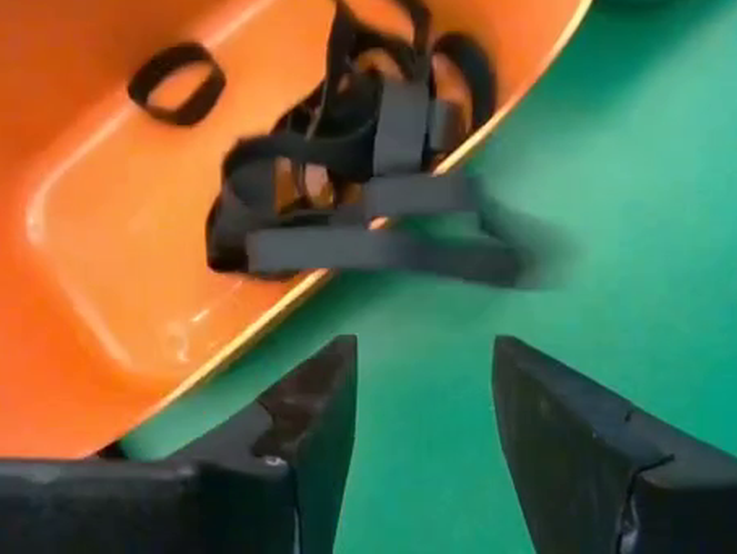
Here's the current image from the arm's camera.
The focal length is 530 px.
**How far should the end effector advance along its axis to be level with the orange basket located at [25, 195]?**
17.3 centimetres.

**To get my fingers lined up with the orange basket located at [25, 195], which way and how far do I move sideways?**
Roughly 18.8 centimetres left.

